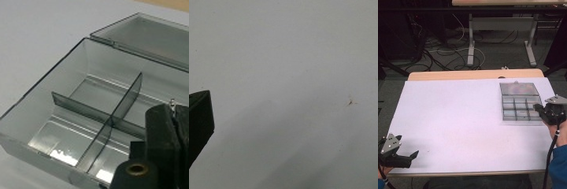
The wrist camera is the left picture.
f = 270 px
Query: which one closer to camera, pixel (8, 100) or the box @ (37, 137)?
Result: When pixel (8, 100) and the box @ (37, 137) are compared by distance to the camera, the closer is the box @ (37, 137).
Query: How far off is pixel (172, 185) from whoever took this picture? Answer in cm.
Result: Measured from the camera, pixel (172, 185) is 7.5 cm away.
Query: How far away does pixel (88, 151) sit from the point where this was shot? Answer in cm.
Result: From the viewpoint of this photo, pixel (88, 151) is 20.6 cm away.
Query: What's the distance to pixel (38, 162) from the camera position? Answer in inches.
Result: In camera coordinates, pixel (38, 162) has a depth of 8.2 in.
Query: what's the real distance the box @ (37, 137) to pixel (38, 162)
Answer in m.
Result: Measured point to point, the box @ (37, 137) and pixel (38, 162) are 0.040 m apart.
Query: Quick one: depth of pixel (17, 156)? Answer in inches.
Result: From the viewpoint of this photo, pixel (17, 156) is 8.7 in away.
